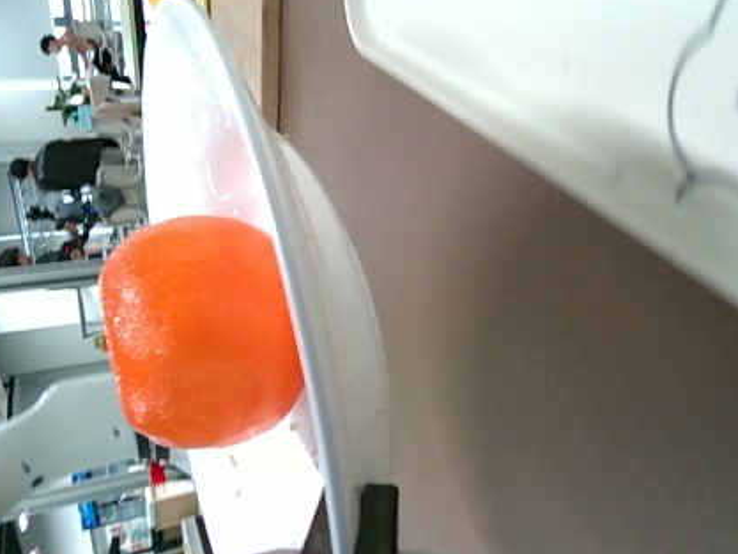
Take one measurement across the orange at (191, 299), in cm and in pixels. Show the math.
Physical span ≈ 6.5 cm
Opposite edges: (173, 219), (224, 445)
Span in pixels = √((224 - 173)² + (445 - 219)²) = 232 px
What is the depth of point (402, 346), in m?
0.410
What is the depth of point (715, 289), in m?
0.194
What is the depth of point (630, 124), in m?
0.217
